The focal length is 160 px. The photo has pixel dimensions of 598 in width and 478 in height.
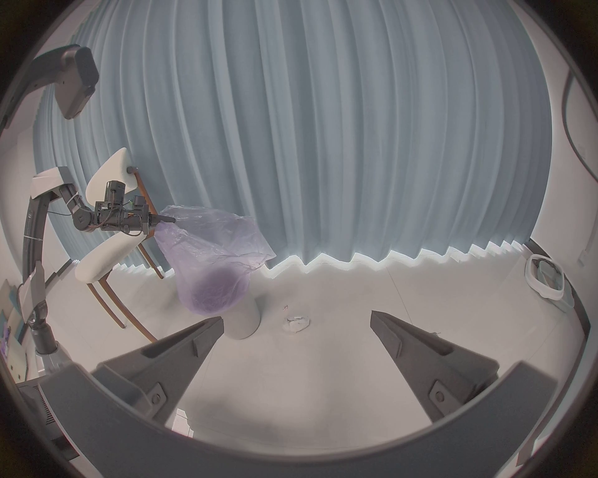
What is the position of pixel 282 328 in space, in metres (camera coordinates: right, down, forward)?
(-0.064, 0.352, 0.595)

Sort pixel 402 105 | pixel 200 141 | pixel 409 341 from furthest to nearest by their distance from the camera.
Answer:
pixel 200 141, pixel 402 105, pixel 409 341

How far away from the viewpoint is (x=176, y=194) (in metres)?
0.66

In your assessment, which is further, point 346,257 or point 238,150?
point 346,257

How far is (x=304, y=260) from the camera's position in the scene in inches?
33.40

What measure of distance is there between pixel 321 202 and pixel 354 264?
1.237 ft

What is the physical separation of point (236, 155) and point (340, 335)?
2.584 ft

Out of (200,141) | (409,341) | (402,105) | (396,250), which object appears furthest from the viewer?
(396,250)

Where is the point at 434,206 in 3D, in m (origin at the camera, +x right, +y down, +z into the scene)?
(0.638, -0.160, 0.613)

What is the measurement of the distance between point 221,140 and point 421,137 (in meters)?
0.81

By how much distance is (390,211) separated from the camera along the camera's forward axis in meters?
0.64

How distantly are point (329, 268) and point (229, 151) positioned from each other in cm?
74.3

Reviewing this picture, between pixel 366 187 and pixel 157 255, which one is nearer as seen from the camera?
pixel 366 187

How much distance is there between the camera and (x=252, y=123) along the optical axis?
0.52 metres

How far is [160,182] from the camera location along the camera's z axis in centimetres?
57.7

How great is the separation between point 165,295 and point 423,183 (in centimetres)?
135.9

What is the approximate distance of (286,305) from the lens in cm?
69.6

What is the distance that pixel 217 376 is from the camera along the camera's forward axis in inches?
16.33

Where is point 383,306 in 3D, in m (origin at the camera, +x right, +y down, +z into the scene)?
(0.359, 0.278, 0.603)

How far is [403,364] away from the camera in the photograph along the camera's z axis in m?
0.06

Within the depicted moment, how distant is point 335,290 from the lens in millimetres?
709

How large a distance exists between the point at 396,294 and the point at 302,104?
870 mm
